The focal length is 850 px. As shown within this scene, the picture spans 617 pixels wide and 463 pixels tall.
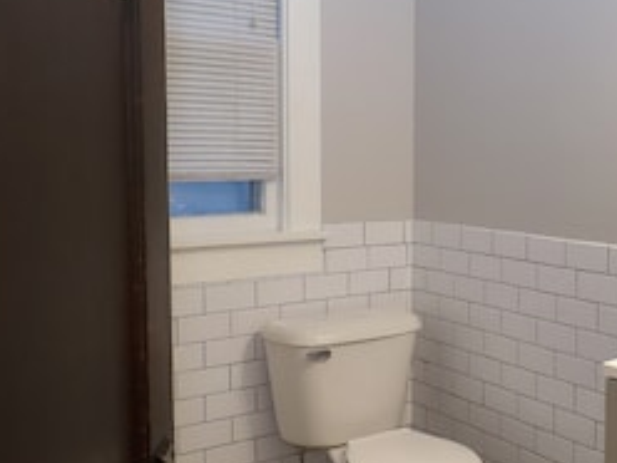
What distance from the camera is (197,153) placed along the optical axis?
8.76 feet

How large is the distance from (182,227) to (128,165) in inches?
72.6

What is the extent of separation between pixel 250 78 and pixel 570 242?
1.11 metres

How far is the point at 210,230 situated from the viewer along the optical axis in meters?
2.72

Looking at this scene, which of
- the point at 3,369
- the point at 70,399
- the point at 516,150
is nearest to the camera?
the point at 3,369

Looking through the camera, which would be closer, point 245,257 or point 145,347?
point 145,347

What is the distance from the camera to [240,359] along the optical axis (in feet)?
9.06

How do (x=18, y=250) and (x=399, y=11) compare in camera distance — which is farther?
(x=399, y=11)

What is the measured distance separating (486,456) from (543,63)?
4.09 feet

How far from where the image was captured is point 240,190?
9.29 ft

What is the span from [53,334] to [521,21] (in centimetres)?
206

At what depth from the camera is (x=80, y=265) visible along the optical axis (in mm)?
731

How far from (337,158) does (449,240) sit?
46 cm

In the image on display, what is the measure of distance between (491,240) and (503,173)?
217 millimetres

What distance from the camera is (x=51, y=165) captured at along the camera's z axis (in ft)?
2.17

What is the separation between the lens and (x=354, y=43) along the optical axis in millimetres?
2834

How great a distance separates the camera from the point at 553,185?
7.78 ft

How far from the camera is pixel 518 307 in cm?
250

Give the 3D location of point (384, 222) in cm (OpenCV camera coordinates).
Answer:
(27, -3, 294)

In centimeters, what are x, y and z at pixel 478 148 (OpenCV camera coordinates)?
(54, -27, 265)

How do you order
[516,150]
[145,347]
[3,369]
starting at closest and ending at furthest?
[3,369], [145,347], [516,150]

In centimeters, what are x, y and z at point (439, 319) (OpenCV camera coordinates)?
(44, 30, 285)

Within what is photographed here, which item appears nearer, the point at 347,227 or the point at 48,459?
the point at 48,459
